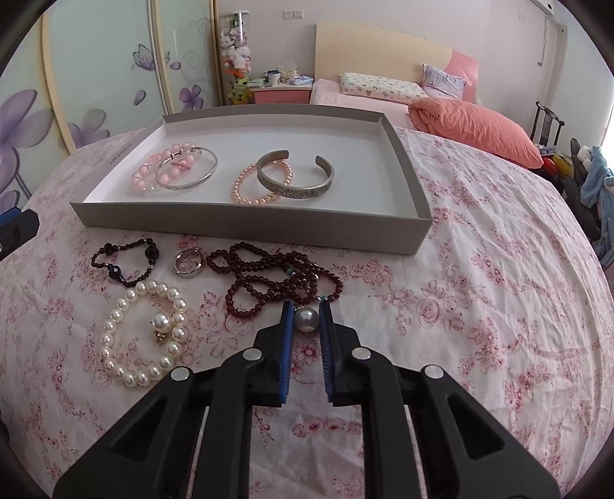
depth of the grey tray at [246, 225]:
14.6 centimetres
the grey tray at [246, 225] ↔ the surface at [378, 171] distance:
14.4 centimetres
the engraved cuff at [299, 190] observed depth:
17.7 centimetres
the round metal pendant at [185, 263] z distance from camera:
14.7 centimetres
the surface at [288, 318] z-depth:
10.4 centimetres
the surface at [383, 159] to the round metal pendant at [185, 263] straight line:
21.3 centimetres
less depth (the surface at [352, 70] vs the surface at [383, 159]):
The surface at [383, 159]
camera range to the surface at [378, 171]:
21.7 centimetres
